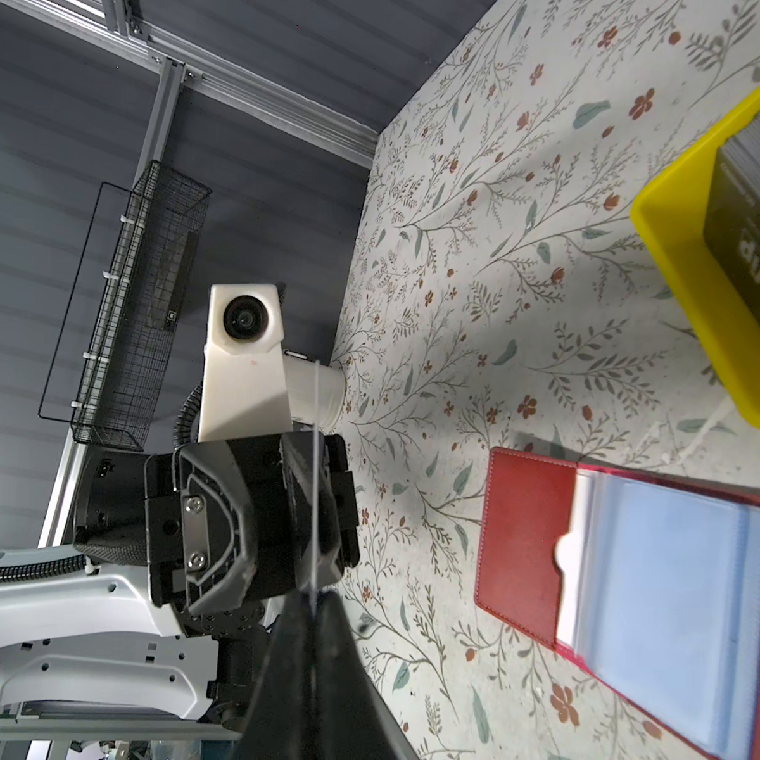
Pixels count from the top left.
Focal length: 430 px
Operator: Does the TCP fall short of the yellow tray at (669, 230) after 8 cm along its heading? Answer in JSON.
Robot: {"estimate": true}
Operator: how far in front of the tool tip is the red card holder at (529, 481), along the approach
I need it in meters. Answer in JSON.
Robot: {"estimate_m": 0.158}
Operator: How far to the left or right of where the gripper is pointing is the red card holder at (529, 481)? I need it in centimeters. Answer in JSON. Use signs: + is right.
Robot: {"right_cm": 13.5}
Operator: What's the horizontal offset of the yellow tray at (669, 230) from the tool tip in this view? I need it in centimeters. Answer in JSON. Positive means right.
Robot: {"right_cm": 17.6}
